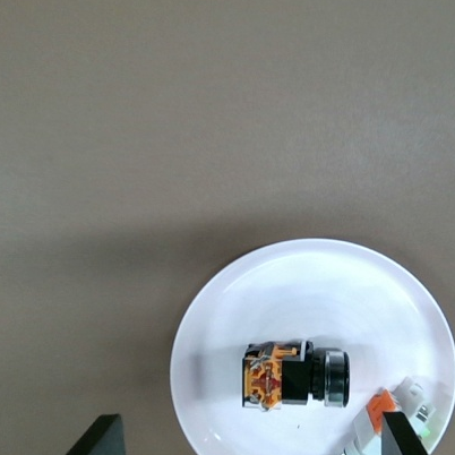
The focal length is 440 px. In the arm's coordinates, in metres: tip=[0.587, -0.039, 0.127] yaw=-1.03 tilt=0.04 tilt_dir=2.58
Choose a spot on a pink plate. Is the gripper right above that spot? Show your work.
Pink plate: at (302, 282)
Going straight down, the gripper lands at: (270, 323)
Gap right in the picture: about 0.021 m
Gap up in the picture: about 0.028 m
Picture right, in the arm's axes = (cos(yaw), sin(yaw)) = (cos(-1.03), sin(-1.03)) = (0.515, -0.857)
Picture up, in the arm's axes = (-sin(yaw), cos(yaw)) = (0.857, 0.515)
Move = gap right * picture right + gap up * picture up = 0.021 * (0.515, -0.857) + 0.028 * (0.857, 0.515) = (0.035, -0.004) m
New position = tip + move = (0.587, -0.039) + (0.035, -0.004) = (0.622, -0.043) m
Length of the move = sqrt(0.035^2 + (-0.004)^2) = 0.035 m
Lined up (within 0.02 m)? 0.035 >= 0.02, so no
